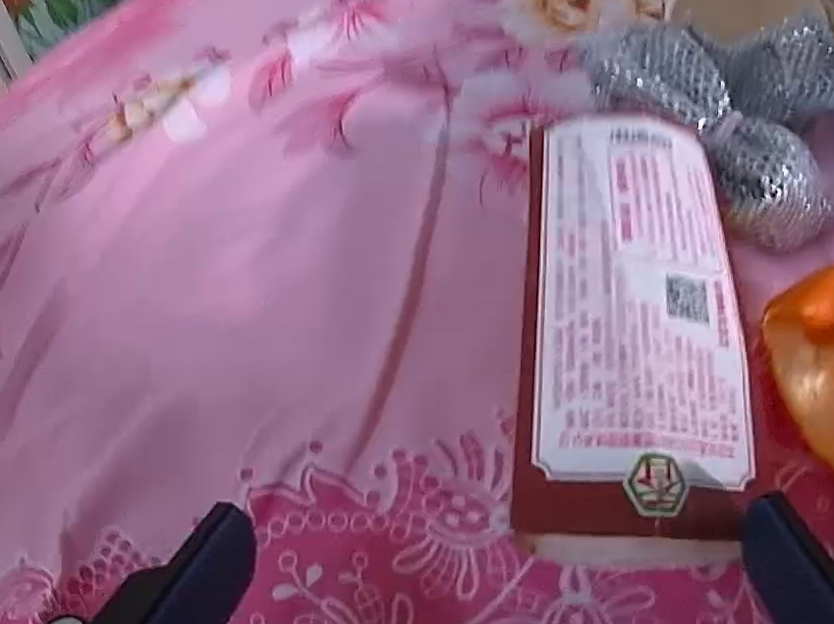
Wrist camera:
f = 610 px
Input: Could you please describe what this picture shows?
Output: A dark red and white package with printed text and a square code lies on a pink floral cloth, beside a shiny silver bow-like object and a partly visible orange item, with dark gripper fingers at the bottom edge.
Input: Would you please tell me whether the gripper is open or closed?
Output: It is open.
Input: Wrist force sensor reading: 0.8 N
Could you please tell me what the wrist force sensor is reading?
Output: 0.8 N
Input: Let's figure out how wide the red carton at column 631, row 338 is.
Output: 2.0 inches
